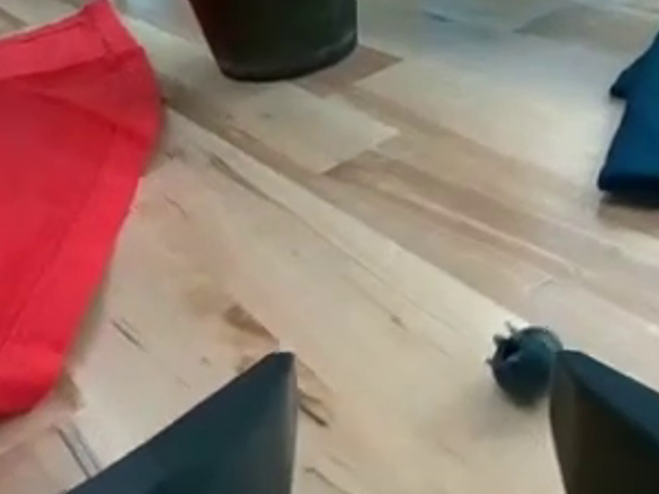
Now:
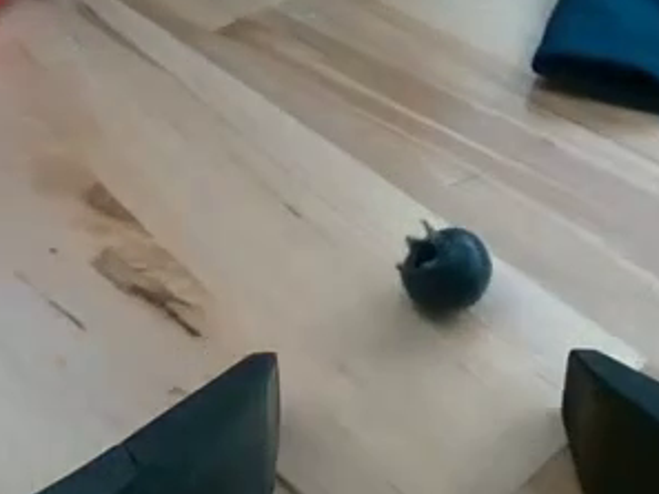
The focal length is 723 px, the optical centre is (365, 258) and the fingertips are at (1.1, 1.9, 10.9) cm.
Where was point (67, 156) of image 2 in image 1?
[209, 283]
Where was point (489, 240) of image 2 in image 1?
[563, 335]
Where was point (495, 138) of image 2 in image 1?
[569, 248]
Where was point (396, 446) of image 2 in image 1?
out of view
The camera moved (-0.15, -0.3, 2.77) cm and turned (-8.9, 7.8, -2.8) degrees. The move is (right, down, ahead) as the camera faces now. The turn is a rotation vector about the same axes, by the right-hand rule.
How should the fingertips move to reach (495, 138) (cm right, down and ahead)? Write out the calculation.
In image 1: (569, 248)
Lens distortion: small
With the camera's turn undone = (569, 248) rotated by (8.9, -7.8, 2.8) degrees = (471, 144)
Shift in x = 471 - 495 = -24 px
Pixels from centre = 471 - 365 = 106 px
Depth = (focal length × move right - pixels from centre × move ahead) / shift = (723 × (-0.15) - 106 × 2.77) / (-24) = (-108.45 - 293.62) / (-24) = -402.07 / (-24) = 16.8 cm
Right of the camera = (x - centre x) × depth / focal length = (495 - 365) × 16.8 / 723 = 3.0 cm
Down from the camera = (y - centre y) × depth / focal length = (138 - 258) × 16.8 / 723 = -2.8 cm
From the fingertips = (right, down, depth) - fingertips = (3.0, -2.8, 16.8) - (1.1, 1.9, 10.9) = (1.9, -4.7, 5.9) cm
Between the fingers? no
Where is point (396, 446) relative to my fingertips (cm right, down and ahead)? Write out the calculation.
In image 1: out of view, so can't triangulate
Estimated depth ≈ 10.8 cm
Right of the camera = (x - centre x) × depth / focal length = (396 - 365) × 10.8 / 723 = 0.5 cm
Down from the camera = (y - centre y) × depth / focal length = (446 - 258) × 10.8 / 723 = 2.8 cm
From the fingertips = (right, down, depth) - fingertips = (0.5, 2.8, 10.8) - (1.1, 1.9, 10.9) = (-0.6, 0.9, -0.1) cm
Between the fingers? yes
